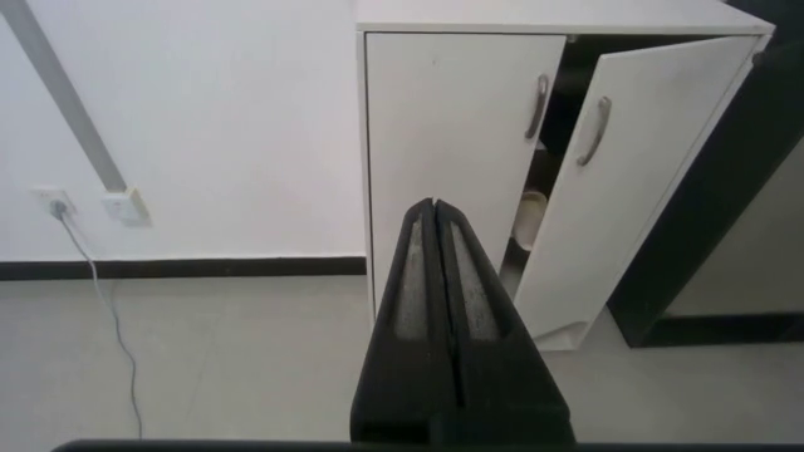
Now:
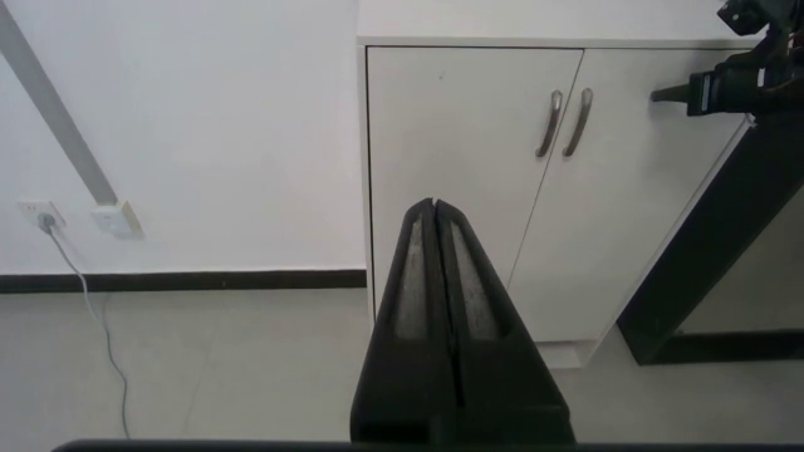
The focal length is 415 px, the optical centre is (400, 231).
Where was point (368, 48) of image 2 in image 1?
[367, 34]
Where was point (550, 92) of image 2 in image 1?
[537, 76]
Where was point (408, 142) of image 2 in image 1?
[405, 124]
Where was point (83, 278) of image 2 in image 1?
[93, 264]
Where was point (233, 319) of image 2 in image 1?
[237, 305]
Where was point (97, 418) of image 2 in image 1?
[107, 397]
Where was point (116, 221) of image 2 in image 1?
[125, 208]
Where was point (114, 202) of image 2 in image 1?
[124, 189]
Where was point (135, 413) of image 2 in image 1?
[143, 397]
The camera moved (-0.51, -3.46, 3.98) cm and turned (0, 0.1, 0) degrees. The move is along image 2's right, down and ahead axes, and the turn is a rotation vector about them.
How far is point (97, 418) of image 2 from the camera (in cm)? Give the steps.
In image 1: (107, 397)
Lens distortion: small
Without the rotation = (107, 397) rotated by (0, -0.1, 0) degrees = (106, 397)
Parallax in y = 397 - 418 = -21 px
Pixels from centre = 397 - 231 = 166 px
Depth = (focal length * move down - pixels from centre * move ahead) / parallax = (415 * (-3.46) - 166 * 3.98) / (-21) = (-1435.9 - 660.68) / (-21) = -2096.58 / (-21) = 99.8 cm
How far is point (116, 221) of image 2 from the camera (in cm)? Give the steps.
In image 1: (125, 208)
Lens distortion: small
Without the rotation = (125, 208) rotated by (0, -0.1, 0) degrees = (124, 208)
Parallax in y = 208 - 221 = -13 px
Pixels from centre = 208 - 231 = -23 px
Depth = (focal length * move down - pixels from centre * move ahead) / parallax = (415 * (-3.46) - (-23) * 3.98) / (-13) = (-1435.9 - (-91.54)) / (-13) = -1344.36 / (-13) = 103.4 cm
